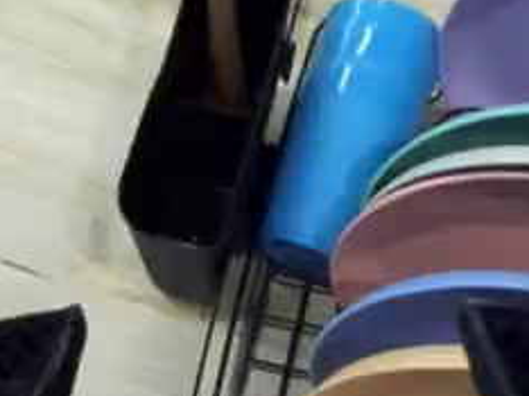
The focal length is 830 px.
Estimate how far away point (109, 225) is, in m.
0.51
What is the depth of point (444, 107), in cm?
54.1
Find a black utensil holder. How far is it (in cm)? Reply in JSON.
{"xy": [197, 164], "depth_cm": 47.6}
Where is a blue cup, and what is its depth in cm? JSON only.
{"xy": [358, 109], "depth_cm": 44.5}
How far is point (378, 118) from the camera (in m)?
0.45
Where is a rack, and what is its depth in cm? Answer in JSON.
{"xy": [274, 311], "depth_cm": 49.2}
